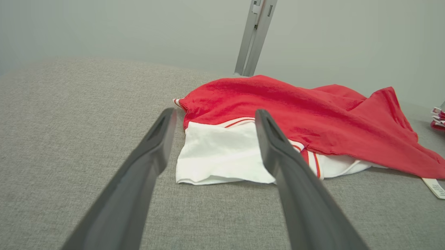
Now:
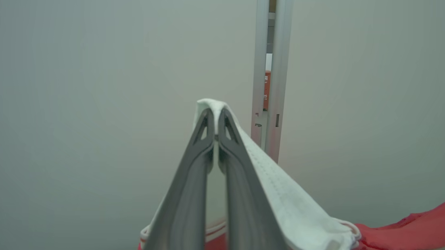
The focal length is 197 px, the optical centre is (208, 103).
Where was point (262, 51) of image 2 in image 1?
out of view
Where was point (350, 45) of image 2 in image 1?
out of view
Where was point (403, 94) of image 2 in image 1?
[380, 6]
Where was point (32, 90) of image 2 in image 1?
out of view
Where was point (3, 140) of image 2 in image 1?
out of view
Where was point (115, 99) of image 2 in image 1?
out of view
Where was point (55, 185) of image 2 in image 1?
[97, 31]
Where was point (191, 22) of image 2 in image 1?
out of view
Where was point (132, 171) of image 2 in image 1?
[154, 29]
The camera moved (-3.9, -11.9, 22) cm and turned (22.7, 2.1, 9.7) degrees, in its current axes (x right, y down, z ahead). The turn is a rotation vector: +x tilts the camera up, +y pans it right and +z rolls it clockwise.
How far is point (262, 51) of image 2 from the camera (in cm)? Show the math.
Same point in image 1: out of view, so can't triangulate
Estimated depth ≈ 48.0 cm
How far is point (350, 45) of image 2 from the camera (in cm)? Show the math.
Same point in image 1: out of view, so can't triangulate
Estimated depth ≈ 49.2 cm
